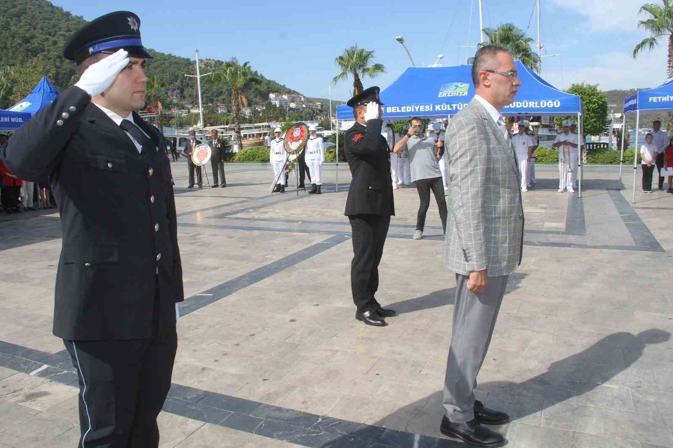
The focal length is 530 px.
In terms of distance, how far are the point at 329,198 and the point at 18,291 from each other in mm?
8364

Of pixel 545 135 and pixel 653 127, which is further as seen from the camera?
pixel 545 135

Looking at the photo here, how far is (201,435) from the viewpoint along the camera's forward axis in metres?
3.05

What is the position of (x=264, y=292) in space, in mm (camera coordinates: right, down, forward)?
(-776, 740, 5789)

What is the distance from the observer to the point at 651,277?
19.5 feet

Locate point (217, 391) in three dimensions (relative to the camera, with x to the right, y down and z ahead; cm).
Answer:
(-80, 112, 359)

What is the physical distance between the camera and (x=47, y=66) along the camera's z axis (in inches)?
2007

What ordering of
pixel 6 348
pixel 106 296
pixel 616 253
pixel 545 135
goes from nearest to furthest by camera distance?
pixel 106 296 < pixel 6 348 < pixel 616 253 < pixel 545 135

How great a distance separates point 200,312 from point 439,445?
2.99 metres

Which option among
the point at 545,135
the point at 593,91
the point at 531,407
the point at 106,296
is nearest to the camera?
the point at 106,296

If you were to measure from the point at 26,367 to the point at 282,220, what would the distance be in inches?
260

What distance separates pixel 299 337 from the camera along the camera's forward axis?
4488 mm

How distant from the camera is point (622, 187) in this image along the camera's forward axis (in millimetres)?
14375

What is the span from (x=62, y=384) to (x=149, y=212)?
94.3 inches

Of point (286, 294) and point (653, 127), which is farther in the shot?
point (653, 127)

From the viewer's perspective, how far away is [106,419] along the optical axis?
1.92 metres

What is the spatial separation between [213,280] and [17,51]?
223 feet

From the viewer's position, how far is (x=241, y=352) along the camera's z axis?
423 centimetres

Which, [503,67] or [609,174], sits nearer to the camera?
[503,67]

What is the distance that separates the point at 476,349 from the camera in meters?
2.87

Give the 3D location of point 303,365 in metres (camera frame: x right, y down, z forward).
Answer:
(-0.24, 1.05, 3.95)

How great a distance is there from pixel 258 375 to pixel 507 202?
7.02 feet

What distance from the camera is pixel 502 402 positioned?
3.33m
